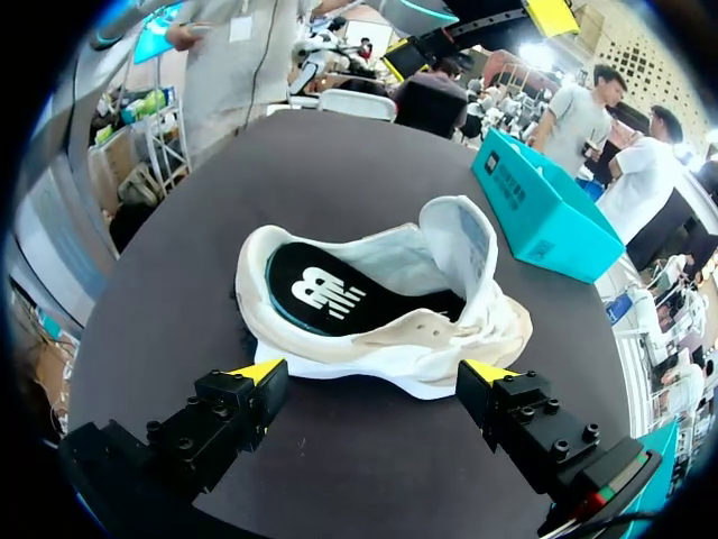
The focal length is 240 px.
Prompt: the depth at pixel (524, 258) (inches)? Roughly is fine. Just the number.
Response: 14

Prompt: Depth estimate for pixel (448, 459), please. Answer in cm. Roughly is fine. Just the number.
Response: 17

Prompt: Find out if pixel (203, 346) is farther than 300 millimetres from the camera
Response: no

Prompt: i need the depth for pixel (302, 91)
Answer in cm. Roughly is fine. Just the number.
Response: 232

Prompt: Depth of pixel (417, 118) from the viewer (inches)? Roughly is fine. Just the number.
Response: 54

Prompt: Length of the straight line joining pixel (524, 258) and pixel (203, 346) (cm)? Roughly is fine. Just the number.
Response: 49

